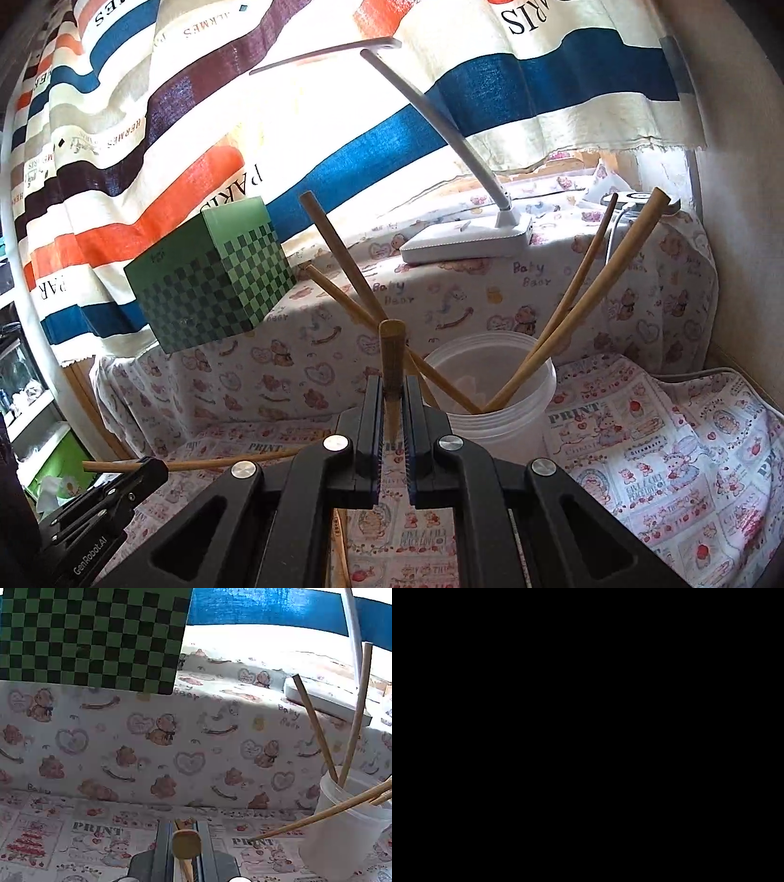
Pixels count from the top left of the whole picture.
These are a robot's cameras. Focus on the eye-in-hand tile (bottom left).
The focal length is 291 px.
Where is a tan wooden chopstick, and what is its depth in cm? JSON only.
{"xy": [186, 845], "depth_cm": 9.6}
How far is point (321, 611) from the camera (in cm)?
36.2
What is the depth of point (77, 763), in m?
0.310
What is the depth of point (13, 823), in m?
0.266
